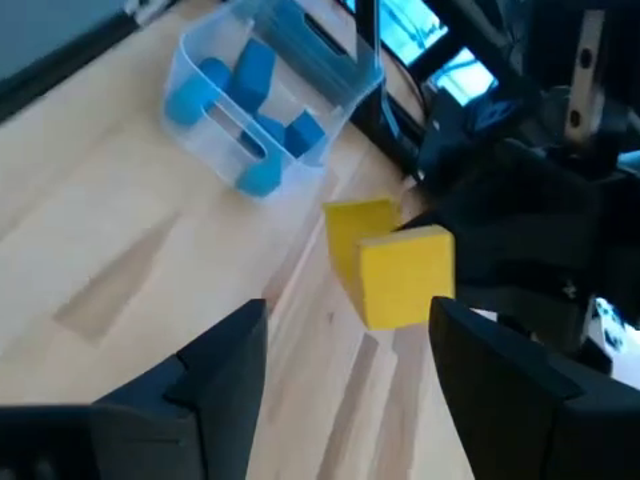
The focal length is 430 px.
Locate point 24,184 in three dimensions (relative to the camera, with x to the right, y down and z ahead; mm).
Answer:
(-190, -36, 273)

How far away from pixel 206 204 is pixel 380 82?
0.791ft

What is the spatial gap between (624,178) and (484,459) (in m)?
0.120

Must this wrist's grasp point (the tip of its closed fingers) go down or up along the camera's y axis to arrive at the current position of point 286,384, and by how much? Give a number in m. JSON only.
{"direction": "down", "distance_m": 0.093}

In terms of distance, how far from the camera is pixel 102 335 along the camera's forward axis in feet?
0.880

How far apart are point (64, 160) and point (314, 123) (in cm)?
21.5

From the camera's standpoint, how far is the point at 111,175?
31.0cm

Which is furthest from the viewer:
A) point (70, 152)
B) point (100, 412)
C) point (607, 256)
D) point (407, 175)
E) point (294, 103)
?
point (407, 175)

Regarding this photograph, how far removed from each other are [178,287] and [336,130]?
20.2 cm

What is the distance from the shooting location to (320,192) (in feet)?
1.430

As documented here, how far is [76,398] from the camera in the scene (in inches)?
9.76

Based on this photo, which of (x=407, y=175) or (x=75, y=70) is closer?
(x=75, y=70)

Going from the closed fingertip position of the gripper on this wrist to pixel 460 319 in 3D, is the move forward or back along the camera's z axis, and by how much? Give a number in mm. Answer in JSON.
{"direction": "back", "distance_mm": 18}

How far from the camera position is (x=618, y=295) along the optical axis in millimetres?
171

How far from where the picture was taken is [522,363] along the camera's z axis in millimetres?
71

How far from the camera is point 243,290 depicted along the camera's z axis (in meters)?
0.341

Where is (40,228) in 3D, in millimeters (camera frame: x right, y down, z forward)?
(-177, -7, 269)

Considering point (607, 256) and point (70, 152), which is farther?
point (70, 152)

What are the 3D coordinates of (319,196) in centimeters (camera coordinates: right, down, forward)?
(-0.1, -4.3, 43.2)

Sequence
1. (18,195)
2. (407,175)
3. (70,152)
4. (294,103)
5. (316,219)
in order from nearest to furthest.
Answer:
(18,195), (70,152), (316,219), (294,103), (407,175)

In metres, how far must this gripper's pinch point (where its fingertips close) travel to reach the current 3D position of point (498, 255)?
0.086

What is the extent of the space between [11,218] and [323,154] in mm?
234

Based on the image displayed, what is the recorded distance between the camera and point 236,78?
1.262 ft

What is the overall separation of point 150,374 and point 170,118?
1.037 feet

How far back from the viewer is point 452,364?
0.303 ft

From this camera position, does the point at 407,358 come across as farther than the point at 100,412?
Yes

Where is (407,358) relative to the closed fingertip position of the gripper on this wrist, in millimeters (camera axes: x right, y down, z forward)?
(76, 96, 312)
